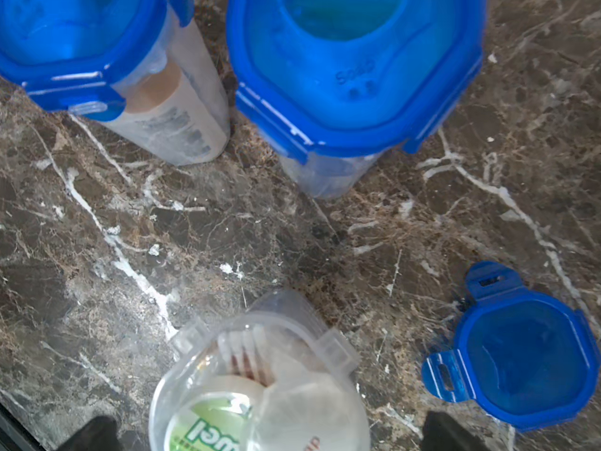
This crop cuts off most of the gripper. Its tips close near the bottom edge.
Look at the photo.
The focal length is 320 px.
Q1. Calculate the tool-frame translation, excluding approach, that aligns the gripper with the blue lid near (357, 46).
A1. 0.028 m to the right, 0.097 m up

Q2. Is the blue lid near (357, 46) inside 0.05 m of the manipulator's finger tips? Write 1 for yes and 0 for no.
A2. 0

